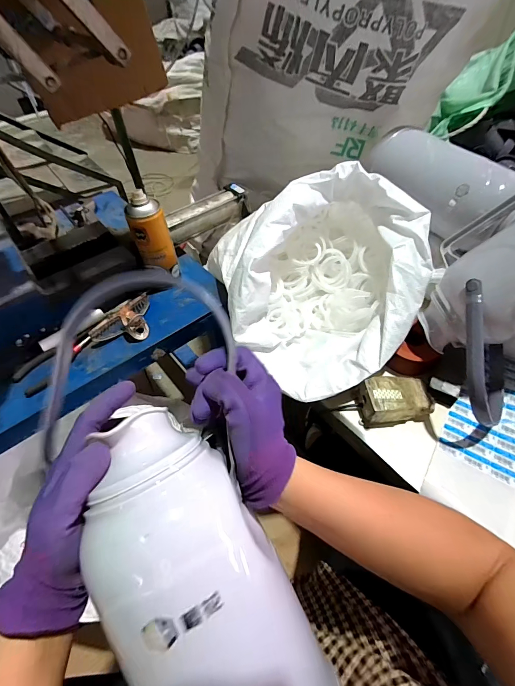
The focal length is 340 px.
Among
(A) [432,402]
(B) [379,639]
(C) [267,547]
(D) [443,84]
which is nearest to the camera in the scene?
(C) [267,547]

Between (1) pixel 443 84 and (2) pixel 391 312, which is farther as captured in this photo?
(1) pixel 443 84

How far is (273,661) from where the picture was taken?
0.24m

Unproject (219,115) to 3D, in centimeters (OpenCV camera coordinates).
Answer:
(-9.5, -57.6, 85.3)

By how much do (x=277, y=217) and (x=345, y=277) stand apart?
0.18m

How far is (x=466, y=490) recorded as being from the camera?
474 millimetres

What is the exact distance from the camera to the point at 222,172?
3.100 ft

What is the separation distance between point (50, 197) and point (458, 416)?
2137 mm

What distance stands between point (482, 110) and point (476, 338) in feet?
3.69

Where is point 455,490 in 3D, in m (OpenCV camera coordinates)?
(0.280, 0.208, 0.479)

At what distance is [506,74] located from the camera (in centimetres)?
117.9

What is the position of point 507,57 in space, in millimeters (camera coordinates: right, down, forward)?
(884, -1012, 1192)

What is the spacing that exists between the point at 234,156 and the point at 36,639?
0.94m

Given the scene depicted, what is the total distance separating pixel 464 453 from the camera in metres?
0.50

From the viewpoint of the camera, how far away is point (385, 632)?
0.42 meters

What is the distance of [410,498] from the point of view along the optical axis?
32.1 cm

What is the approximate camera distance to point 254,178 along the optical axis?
2.877ft

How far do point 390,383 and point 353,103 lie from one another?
596 millimetres

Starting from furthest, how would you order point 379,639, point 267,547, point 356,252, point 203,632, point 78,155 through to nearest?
point 78,155 → point 356,252 → point 379,639 → point 267,547 → point 203,632

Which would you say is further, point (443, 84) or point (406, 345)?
point (443, 84)

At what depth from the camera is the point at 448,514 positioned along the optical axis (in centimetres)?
31.1

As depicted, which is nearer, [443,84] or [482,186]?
[482,186]

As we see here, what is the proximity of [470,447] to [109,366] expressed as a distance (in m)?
0.58
